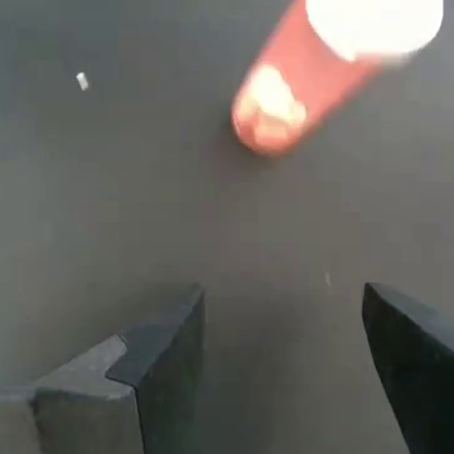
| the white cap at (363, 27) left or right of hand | Right. |
